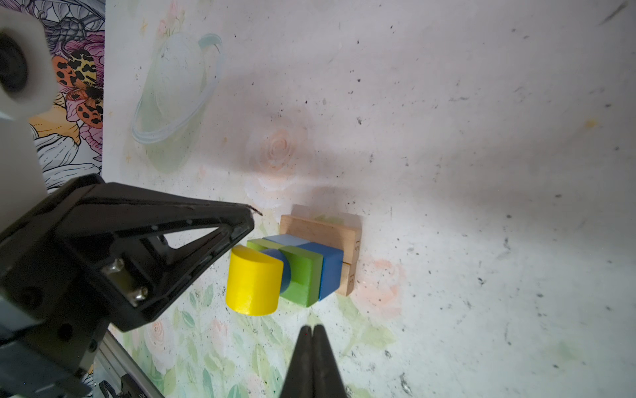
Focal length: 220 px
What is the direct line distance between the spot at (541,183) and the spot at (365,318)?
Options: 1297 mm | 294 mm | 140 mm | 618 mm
140 mm
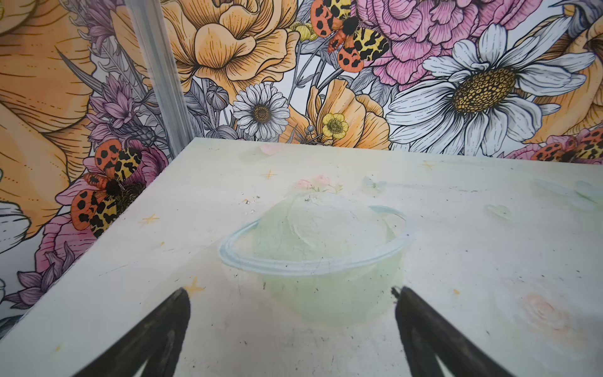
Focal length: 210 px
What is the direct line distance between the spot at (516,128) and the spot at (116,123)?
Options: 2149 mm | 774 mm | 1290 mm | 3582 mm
774 mm
